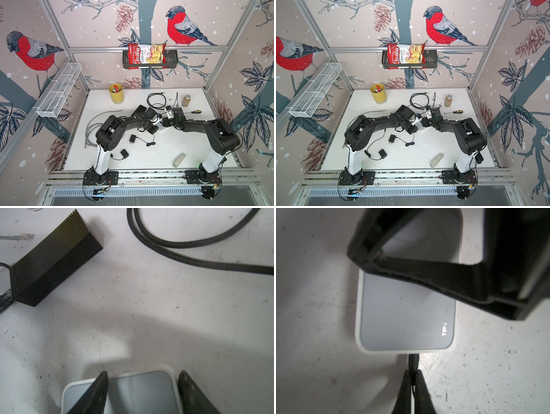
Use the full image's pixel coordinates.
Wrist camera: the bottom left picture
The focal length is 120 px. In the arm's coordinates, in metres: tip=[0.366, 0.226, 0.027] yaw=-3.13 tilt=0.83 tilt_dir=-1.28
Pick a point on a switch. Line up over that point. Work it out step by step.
Switch: at (140, 393)
Spot straight below the gripper: (148, 373)
Error right in the picture: about -0.001 m
Error up in the picture: about -0.011 m
Picture right, in the arm's axes = (cos(yaw), sin(yaw)) = (cos(-3.13), sin(-3.13)) = (-1.000, -0.012)
Picture up, in the arm's axes = (-sin(yaw), cos(yaw)) = (0.012, -1.000)
Move = error right * picture right + error up * picture up = -0.001 * (-1.000, -0.012) + (-0.011) * (0.012, -1.000) = (0.001, 0.011) m
Target = tip + move = (0.366, 0.226) + (0.001, 0.011) = (0.367, 0.237) m
Length of the move = sqrt(0.001^2 + 0.011^2) = 0.011 m
Lined up before the move (within 0.02 m)? 0.011 < 0.02, so yes
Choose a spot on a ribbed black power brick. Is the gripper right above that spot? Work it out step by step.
Ribbed black power brick: at (53, 260)
Spot straight below the gripper: (148, 373)
Error right in the picture: about -0.123 m
Error up in the picture: about 0.129 m
Picture right, in the arm's axes = (cos(yaw), sin(yaw)) = (cos(-3.13), sin(-3.13)) = (-1.000, -0.012)
Picture up, in the arm's axes = (-sin(yaw), cos(yaw)) = (0.012, -1.000)
Move = error right * picture right + error up * picture up = -0.123 * (-1.000, -0.012) + 0.129 * (0.012, -1.000) = (0.125, -0.128) m
Target = tip + move = (0.366, 0.226) + (0.125, -0.128) = (0.491, 0.098) m
Length of the move = sqrt(0.125^2 + (-0.128)^2) = 0.179 m
Lined up (within 0.02 m)? 0.179 >= 0.02, so no
